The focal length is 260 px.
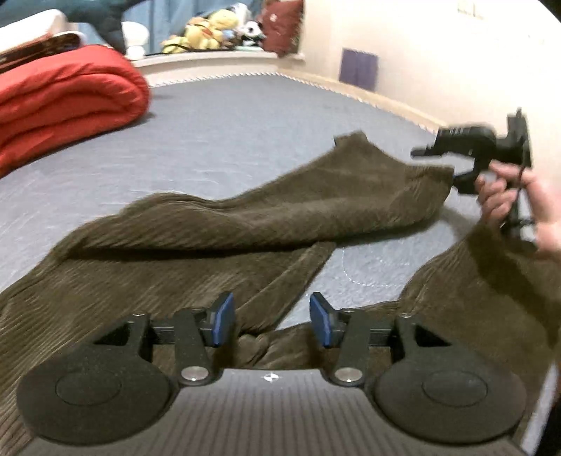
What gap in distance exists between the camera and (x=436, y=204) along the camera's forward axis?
321 millimetres

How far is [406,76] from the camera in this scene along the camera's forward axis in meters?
1.046

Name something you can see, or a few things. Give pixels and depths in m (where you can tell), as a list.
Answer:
- red cushion (281, 25): 1.092 m
- cream wall (438, 52): 0.844 m
- folded red quilt (66, 102)
- grey-blue bed (228, 133): 0.533 m

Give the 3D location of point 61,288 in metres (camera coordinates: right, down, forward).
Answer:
(-0.211, 0.052, 0.188)

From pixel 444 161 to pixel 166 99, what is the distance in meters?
0.914

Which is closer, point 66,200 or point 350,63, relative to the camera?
point 66,200

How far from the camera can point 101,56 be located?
0.418 metres

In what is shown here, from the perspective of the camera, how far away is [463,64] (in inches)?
30.44

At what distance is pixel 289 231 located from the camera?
254mm

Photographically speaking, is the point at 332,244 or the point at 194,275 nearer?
the point at 194,275

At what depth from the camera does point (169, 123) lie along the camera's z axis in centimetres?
57.5

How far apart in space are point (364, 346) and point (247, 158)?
415 mm

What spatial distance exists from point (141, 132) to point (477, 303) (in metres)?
0.716

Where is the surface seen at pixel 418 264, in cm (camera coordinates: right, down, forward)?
(17.1, 3.4, 27.9)

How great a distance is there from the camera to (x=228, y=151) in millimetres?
462

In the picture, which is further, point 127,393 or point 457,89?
point 457,89

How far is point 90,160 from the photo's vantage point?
0.423 metres

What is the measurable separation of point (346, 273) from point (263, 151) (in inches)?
11.83
